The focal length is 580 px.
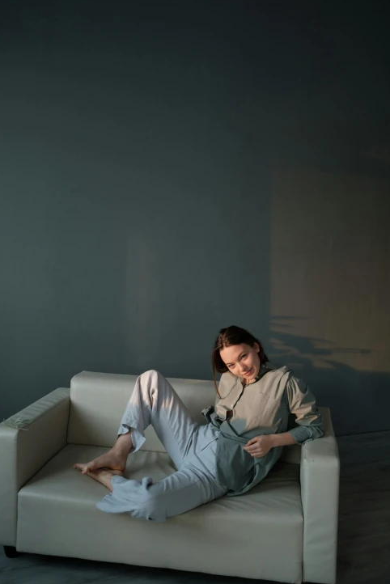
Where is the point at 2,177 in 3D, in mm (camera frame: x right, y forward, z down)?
(-1110, 3342, -661)

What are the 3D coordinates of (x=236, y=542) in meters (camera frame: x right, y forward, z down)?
(0.15, 2.13, 0.92)

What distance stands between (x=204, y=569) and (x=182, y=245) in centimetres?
195

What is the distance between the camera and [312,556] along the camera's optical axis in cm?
209

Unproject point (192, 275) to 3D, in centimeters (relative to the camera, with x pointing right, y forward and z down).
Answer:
(-2, 360, -10)

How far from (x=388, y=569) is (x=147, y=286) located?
200cm

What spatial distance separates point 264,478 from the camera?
7.87 ft

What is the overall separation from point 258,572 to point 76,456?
936 mm

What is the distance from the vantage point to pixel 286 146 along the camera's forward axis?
367cm

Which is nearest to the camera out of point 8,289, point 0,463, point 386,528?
point 0,463

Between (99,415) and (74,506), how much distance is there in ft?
1.85

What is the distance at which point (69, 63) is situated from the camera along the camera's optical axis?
3.39 metres

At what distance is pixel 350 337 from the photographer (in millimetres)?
3849

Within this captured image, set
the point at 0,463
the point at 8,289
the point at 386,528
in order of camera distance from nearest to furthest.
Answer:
1. the point at 0,463
2. the point at 386,528
3. the point at 8,289

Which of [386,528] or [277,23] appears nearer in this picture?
[386,528]

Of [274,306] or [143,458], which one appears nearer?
[143,458]

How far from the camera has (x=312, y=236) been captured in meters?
3.74

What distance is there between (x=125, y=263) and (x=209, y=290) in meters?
0.56

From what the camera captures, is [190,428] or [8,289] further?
[8,289]

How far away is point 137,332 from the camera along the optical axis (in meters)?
3.57

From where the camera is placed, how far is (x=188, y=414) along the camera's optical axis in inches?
99.8

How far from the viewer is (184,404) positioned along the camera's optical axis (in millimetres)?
2690

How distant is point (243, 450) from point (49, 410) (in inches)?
35.0
